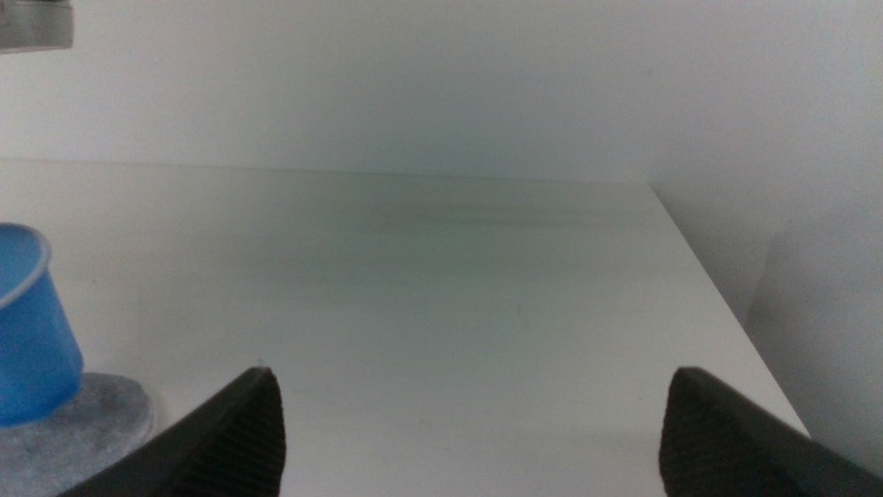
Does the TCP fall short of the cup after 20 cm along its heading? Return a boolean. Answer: false
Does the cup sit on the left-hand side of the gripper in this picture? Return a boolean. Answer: true
